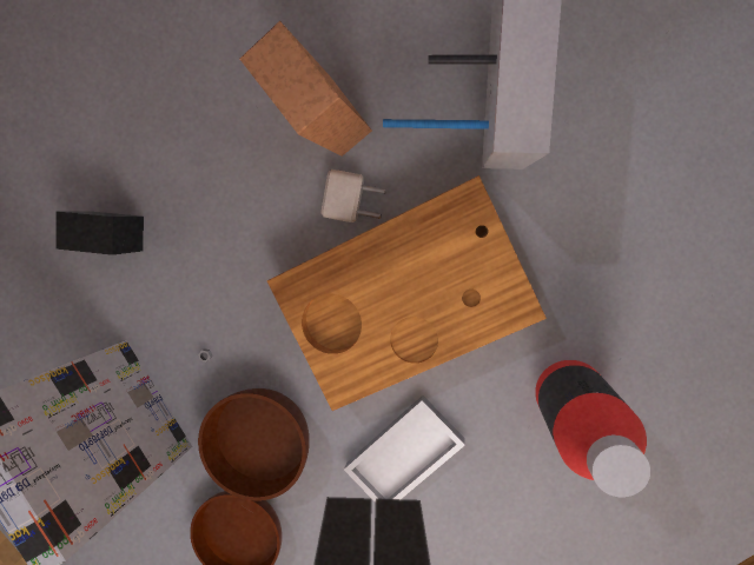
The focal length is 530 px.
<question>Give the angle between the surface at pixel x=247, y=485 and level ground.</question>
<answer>80°</answer>
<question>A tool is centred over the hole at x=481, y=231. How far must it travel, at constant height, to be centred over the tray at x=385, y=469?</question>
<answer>19 centimetres</answer>
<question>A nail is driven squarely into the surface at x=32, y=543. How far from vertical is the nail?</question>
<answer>0°</answer>
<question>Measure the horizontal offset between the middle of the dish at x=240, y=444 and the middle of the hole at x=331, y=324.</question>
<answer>13 centimetres</answer>
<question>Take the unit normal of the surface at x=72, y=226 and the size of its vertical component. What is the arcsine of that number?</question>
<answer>90°</answer>
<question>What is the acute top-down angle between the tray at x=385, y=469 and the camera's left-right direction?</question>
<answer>45°</answer>
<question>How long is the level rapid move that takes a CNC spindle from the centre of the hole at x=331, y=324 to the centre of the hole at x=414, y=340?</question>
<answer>6 centimetres</answer>
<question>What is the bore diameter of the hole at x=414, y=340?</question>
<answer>4 centimetres</answer>
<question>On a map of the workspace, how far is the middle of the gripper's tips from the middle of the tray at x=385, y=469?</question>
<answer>12 centimetres</answer>
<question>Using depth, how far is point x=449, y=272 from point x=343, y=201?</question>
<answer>10 centimetres</answer>
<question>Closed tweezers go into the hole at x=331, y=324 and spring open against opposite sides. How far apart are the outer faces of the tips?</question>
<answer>5 centimetres</answer>
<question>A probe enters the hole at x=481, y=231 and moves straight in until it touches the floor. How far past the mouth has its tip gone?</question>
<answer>2 centimetres</answer>
